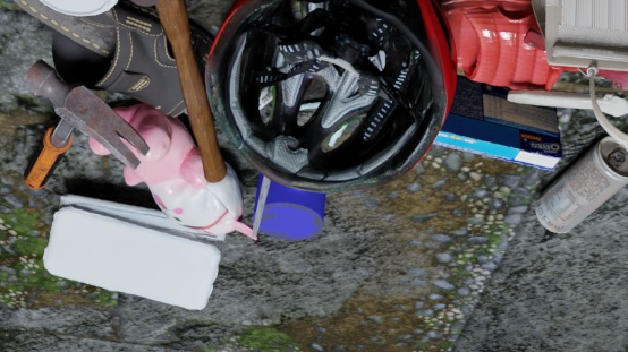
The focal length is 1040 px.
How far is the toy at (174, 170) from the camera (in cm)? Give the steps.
Opposite edges: (114, 109), (243, 210)
Real size ~ 18.5 cm
Apparent size = sqrt((243 - 114)**2 + (210 - 109)**2) = 164 px
Depth = focal length * real size / apparent size = 1040 * 18.5 / 164 = 117.3 cm
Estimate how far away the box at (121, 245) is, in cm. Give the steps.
Opposite edges: (50, 231), (218, 270)
Real size ~ 21.0 cm
Apparent size = sqrt((218 - 50)**2 + (270 - 231)**2) = 172 px
Depth = focal length * real size / apparent size = 1040 * 21.0 / 172 = 127.0 cm
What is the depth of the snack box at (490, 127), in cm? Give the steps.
Opposite edges: (444, 122), (562, 157)
Real size ~ 12.5 cm
Apparent size = sqrt((562 - 444)**2 + (157 - 122)**2) = 123 px
Depth = focal length * real size / apparent size = 1040 * 12.5 / 123 = 105.7 cm
